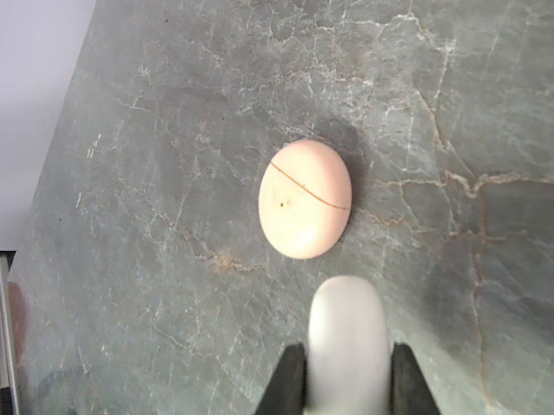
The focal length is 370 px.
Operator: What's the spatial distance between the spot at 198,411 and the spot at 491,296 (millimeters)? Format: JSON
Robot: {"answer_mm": 184}
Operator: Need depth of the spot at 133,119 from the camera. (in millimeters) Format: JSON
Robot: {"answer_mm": 357}
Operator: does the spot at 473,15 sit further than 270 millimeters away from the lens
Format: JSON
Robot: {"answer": false}
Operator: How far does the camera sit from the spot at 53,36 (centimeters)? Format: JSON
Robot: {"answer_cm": 53.0}
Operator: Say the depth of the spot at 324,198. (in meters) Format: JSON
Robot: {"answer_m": 0.151}
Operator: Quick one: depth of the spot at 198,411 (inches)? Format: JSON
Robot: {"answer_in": 9.5}
